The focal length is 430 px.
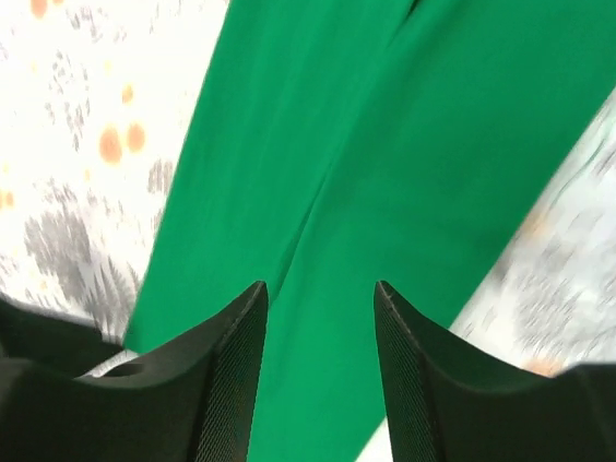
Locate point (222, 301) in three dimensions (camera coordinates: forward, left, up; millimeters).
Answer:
(333, 66, -55)

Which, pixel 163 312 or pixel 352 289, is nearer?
pixel 352 289

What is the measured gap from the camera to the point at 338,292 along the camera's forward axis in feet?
0.868

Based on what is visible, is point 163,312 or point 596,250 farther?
point 163,312

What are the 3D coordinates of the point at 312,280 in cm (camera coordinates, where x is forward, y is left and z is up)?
(27.5, -0.3, -3.1)

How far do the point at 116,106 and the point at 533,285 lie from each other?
36.2 cm

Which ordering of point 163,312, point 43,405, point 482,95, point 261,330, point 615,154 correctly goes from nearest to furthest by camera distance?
point 43,405 → point 261,330 → point 615,154 → point 482,95 → point 163,312

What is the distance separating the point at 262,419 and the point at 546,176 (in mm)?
259

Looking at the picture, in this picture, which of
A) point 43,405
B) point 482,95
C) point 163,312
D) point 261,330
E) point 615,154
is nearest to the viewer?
point 43,405

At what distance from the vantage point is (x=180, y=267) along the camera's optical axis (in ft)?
1.162

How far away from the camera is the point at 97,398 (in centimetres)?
4.4

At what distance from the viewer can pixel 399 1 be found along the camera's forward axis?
0.222 m

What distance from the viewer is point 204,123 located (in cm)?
31.4

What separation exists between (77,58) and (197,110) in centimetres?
18.4

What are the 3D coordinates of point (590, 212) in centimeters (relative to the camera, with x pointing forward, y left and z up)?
(18.9, -12.9, 0.8)

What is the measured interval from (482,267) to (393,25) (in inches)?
5.33

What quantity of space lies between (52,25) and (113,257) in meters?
0.236

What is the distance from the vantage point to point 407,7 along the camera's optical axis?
0.220m

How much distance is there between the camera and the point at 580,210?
19.2 centimetres

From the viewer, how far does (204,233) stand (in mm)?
330

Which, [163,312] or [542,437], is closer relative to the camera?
[542,437]

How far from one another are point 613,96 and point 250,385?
0.619 feet

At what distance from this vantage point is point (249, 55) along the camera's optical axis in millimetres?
282
